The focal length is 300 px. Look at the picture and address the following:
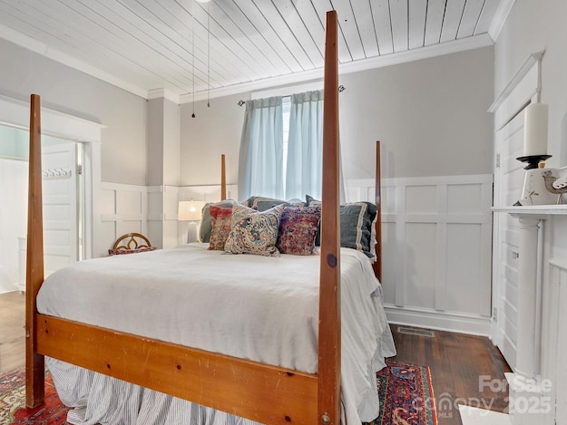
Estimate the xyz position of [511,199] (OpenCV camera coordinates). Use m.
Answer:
(1.60, -0.09, 2.12)

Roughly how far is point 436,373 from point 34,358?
234 centimetres

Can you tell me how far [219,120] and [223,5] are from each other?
160 cm

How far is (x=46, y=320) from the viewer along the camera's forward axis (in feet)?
5.03

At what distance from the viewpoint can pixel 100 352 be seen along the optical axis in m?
1.37

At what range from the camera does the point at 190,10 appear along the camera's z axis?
7.38 ft

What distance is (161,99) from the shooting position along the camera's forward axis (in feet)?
12.2

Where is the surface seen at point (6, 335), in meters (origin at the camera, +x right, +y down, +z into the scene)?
(-2.34, 1.04, 2.55)

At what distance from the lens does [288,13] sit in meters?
2.30

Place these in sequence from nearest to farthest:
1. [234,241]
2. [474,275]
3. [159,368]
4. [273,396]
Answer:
1. [273,396]
2. [159,368]
3. [234,241]
4. [474,275]

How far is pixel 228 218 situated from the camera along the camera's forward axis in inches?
92.9

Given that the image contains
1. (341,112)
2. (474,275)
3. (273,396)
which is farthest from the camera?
(341,112)

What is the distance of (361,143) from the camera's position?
303 cm

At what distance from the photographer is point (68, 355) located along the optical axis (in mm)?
1472

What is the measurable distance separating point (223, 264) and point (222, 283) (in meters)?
0.43

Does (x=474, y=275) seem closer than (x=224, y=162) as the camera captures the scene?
Yes

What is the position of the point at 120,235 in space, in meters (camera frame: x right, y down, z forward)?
(-1.88, 0.26, 3.46)

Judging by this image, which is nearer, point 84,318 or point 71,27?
point 84,318

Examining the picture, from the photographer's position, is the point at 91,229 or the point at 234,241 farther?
the point at 91,229

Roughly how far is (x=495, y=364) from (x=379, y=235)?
1.22 metres

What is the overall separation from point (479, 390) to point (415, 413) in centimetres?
51

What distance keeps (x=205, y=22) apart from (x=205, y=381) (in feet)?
8.28

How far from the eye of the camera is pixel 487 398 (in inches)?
67.4
